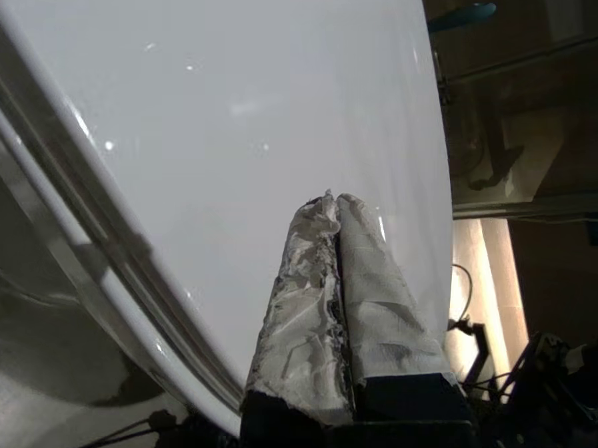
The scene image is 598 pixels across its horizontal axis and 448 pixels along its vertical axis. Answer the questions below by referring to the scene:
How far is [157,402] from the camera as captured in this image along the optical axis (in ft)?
2.246

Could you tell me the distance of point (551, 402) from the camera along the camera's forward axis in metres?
0.678

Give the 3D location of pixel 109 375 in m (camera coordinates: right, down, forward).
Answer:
(-0.283, 0.227, 0.634)

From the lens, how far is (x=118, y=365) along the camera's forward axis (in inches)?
25.46

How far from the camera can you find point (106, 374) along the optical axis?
0.632 m

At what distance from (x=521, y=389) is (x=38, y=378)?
72.0 cm

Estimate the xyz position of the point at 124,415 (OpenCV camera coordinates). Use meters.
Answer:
(-0.265, 0.292, 0.644)

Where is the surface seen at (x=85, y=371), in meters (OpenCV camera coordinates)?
(-0.308, 0.213, 0.611)

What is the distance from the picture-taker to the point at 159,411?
687 millimetres

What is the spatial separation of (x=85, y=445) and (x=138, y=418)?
0.082m

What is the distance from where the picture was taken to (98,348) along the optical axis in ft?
2.060

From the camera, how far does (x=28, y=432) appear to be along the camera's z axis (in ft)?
1.806

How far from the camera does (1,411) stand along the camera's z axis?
53.1 cm

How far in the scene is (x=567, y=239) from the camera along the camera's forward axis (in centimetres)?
144.4
